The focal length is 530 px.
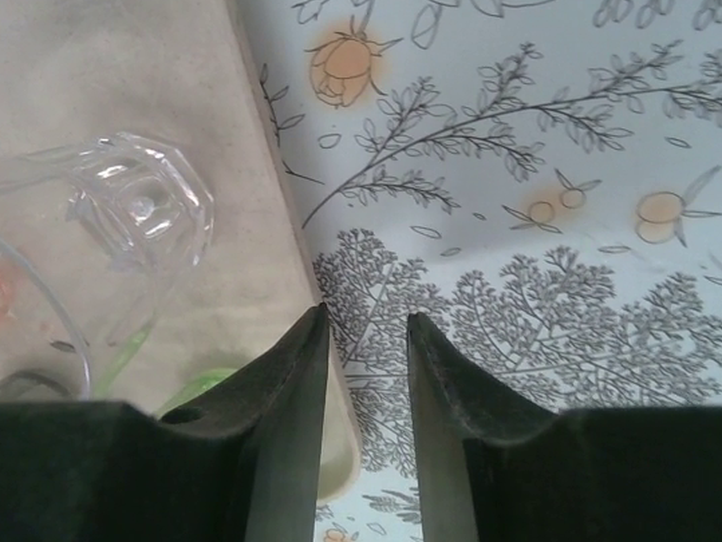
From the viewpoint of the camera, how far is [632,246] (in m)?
0.144

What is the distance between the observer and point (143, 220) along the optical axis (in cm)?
17.3

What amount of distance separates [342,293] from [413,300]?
0.077 ft

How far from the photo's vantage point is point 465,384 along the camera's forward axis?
0.299 feet

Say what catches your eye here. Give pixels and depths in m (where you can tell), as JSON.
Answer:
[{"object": "clear glass", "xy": [137, 209]}, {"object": "tray", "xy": [105, 55], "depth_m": 0.149}]

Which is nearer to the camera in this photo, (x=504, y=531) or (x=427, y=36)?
(x=504, y=531)

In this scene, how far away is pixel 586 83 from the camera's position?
12.7 cm

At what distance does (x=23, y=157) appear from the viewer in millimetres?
174

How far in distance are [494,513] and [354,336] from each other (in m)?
0.128

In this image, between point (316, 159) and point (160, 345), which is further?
point (160, 345)

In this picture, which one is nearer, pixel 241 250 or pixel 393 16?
pixel 393 16

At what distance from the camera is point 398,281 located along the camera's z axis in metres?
0.168

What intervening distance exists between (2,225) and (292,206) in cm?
11.2

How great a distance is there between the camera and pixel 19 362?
227 mm

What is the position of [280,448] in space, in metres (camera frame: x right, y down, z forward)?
(-0.011, 0.024, 0.072)

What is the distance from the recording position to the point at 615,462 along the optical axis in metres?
0.033

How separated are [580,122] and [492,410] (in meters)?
0.087

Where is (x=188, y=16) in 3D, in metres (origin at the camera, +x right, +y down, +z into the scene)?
(-0.046, -0.068, 0.138)
